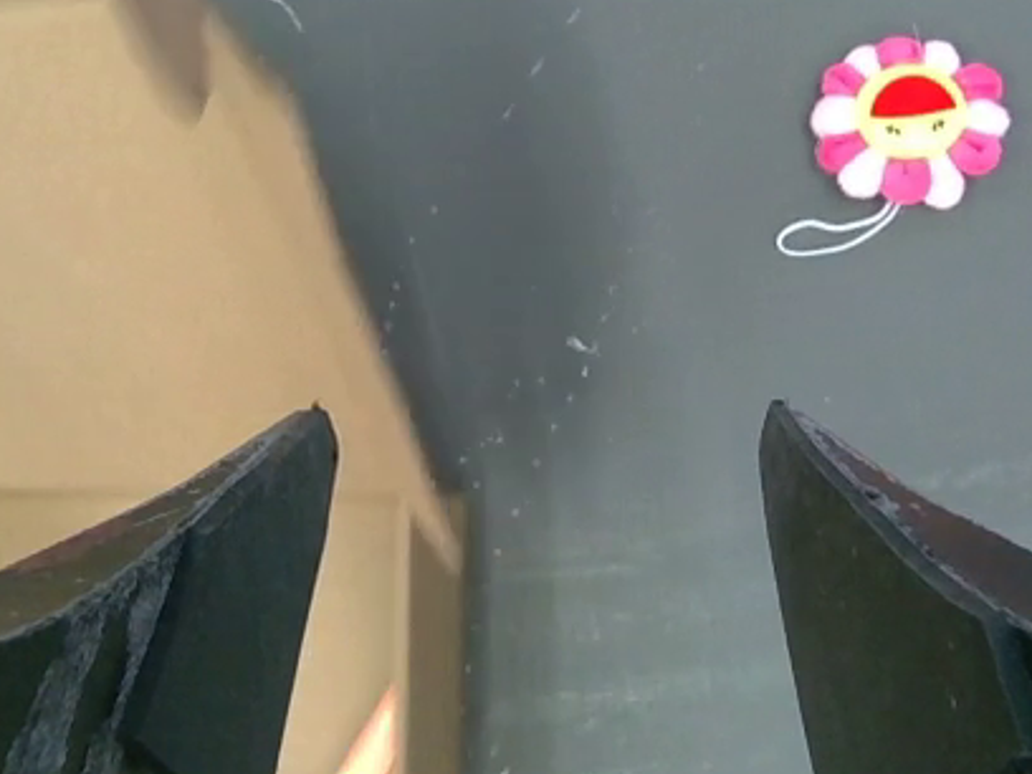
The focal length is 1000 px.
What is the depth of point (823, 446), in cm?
12.6
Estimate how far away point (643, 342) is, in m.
0.390
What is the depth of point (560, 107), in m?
0.417
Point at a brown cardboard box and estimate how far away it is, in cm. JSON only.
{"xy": [51, 211], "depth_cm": 27.6}
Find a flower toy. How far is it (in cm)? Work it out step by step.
Position in the image: (911, 120)
Edge pixels: (881, 229), (931, 41)
Size in pixels = √((931 − 881)² + (229 − 41)²) = 195 px
Actual size ≈ 7.4 cm
Depth = focal length × actual size / size in pixels = 1000 × 7.4 / 195 = 37.9 cm
